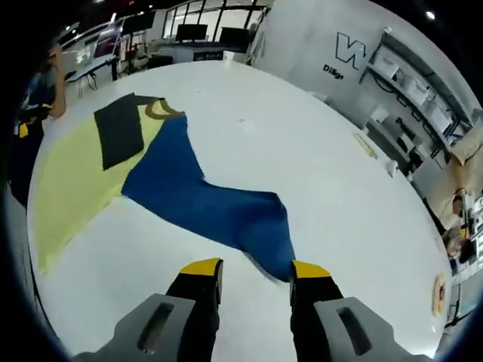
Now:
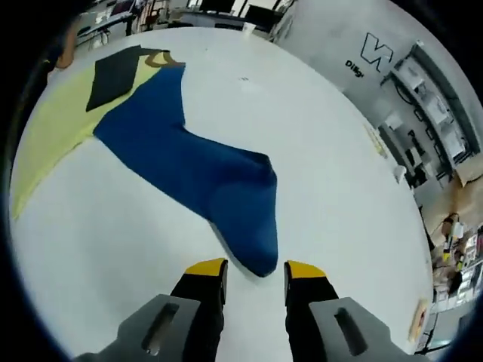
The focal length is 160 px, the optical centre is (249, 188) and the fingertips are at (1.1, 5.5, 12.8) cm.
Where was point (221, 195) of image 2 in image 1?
[248, 231]
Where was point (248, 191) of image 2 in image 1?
[268, 224]
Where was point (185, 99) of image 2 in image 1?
[197, 153]
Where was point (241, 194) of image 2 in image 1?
[263, 227]
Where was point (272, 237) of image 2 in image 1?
[290, 252]
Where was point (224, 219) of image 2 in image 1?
[255, 249]
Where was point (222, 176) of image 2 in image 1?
[246, 216]
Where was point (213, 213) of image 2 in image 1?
[246, 246]
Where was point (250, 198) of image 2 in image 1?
[271, 231]
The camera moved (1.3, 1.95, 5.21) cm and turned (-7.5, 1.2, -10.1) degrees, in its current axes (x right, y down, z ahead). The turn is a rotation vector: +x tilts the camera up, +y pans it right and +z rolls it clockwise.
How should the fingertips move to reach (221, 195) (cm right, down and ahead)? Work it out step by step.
Same point in image 1: (248, 231)
Lens distortion: small
Without the rotation = (248, 231) rotated by (7.5, -1.2, 10.1) degrees = (239, 208)
Shift in x = 239 − 221 = 18 px
Pixels from centre = 239 − 249 = -10 px
Depth = (focal length × move right − pixels from centre × move ahead) ÷ shift = (160 × 1.3 − (-10) × 5.21) ÷ 18 = (208 − (-52.1)) ÷ 18 = 260.1 ÷ 18 = 14.5 cm
Right of the camera = (x − centre x) × depth ÷ focal length = (221 − 249) × 14.5 ÷ 160 = -2.5 cm
Down from the camera = (y − centre y) × depth ÷ focal length = (195 − 188) × 14.5 ÷ 160 = 0.6 cm
From the fingertips = (right, down, depth) − fingertips = (-2.5, 0.6, 14.5) − (1.1, 5.5, 12.8) = (-3.6, -4.9, 1.7) cm
Between the fingers? no
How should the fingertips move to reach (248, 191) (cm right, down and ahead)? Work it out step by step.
Same point in image 1: (268, 224)
Lens distortion: small
Without the rotation = (268, 224) rotated by (7.5, -1.2, 10.1) degrees = (260, 205)
Shift in y = 205 − 191 = 14 px
Pixels from centre = 205 − 188 = 17 px
Depth = (focal length × move down − pixels from centre × move ahead) ÷ shift = (160 × 1.95 − 17 × 5.21) ÷ 14 = (312 − 88.57) ÷ 14 = 223.43 ÷ 14 = 16.0 cm
Right of the camera = (x − centre x) × depth ÷ focal length = (248 − 249) × 16.0 ÷ 160 = -0.1 cm
Down from the camera = (y − centre y) × depth ÷ focal length = (191 − 188) × 16.0 ÷ 160 = 0.3 cm
From the fingertips = (right, down, depth) − fingertips = (-0.1, 0.3, 16.0) − (1.1, 5.5, 12.8) = (-1.2, -5.2, 3.2) cm
Between the fingers? no
